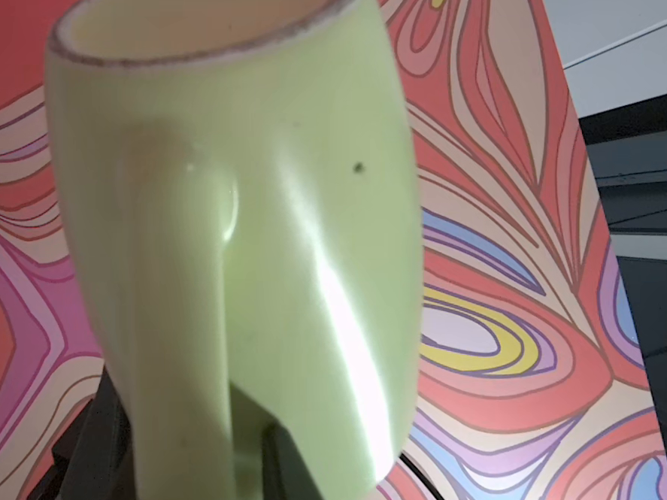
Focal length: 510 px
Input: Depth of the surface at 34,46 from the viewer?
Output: 0.519 meters
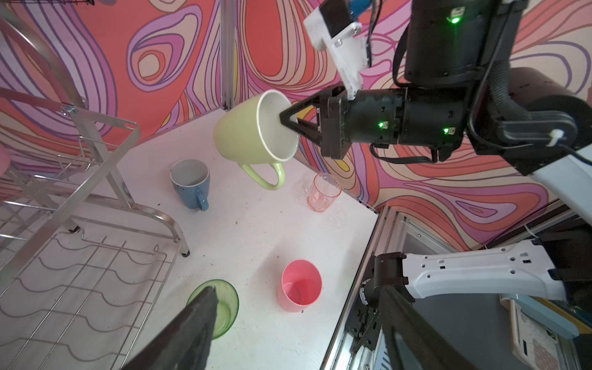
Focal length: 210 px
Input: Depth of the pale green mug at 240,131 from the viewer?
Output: 0.250 meters
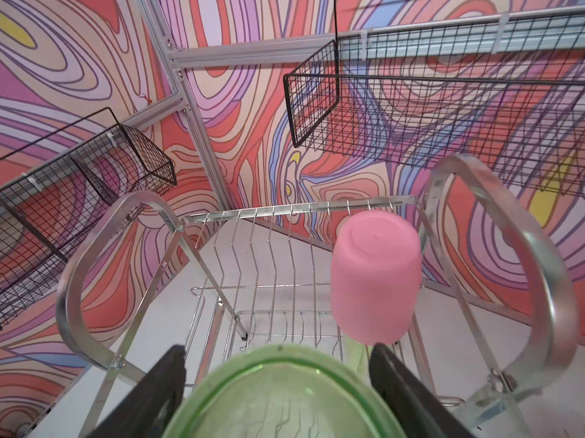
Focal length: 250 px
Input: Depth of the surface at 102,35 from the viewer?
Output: 0.462 meters
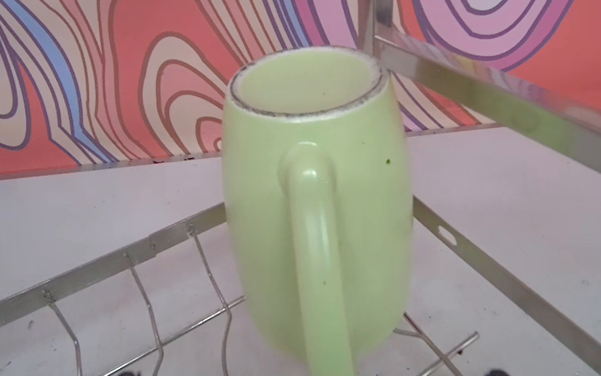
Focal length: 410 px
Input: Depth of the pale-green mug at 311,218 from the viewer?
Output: 0.123 meters
